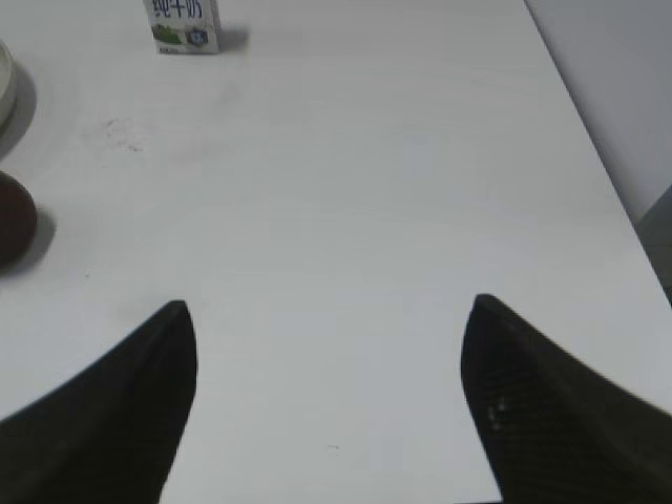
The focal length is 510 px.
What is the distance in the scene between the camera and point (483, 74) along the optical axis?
1.624ft

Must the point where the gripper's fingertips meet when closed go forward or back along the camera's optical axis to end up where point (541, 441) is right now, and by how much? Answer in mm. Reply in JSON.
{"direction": "back", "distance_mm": 37}

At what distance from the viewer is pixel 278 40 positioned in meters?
0.55

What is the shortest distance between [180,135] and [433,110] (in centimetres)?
22.7

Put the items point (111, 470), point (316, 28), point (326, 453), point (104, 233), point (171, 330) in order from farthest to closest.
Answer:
point (316, 28) → point (104, 233) → point (326, 453) → point (171, 330) → point (111, 470)

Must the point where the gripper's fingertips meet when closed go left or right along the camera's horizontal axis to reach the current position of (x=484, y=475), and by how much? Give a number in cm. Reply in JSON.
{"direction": "right", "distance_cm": 7.9}

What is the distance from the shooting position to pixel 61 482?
0.06 m

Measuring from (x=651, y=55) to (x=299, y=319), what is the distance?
1.083ft

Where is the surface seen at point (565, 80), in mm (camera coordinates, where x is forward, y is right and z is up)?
(508, 222, 149)

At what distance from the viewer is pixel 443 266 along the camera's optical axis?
360 mm

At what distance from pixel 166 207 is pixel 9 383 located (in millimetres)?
158

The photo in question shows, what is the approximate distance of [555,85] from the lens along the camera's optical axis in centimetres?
48.1

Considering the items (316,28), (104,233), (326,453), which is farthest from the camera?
(316,28)

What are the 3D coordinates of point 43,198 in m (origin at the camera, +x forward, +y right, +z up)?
(0.419, -0.238, 0.027)

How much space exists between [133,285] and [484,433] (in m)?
0.31

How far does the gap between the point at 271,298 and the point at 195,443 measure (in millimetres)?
100

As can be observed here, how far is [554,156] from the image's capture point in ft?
1.39

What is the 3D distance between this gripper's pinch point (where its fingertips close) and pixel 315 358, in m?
0.21

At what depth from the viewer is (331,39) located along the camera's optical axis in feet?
1.78

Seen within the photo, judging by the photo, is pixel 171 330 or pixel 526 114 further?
pixel 526 114

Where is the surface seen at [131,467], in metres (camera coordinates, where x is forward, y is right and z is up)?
(0.085, -0.034, -0.039)

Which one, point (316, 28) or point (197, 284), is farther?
point (316, 28)

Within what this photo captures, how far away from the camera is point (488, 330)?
4.12 inches

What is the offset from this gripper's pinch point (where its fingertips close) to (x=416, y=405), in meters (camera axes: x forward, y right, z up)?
(0.180, 0.047, -0.075)

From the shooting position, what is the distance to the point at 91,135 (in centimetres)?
46.3

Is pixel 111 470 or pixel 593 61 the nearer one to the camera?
pixel 111 470

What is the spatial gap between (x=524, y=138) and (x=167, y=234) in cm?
30.1
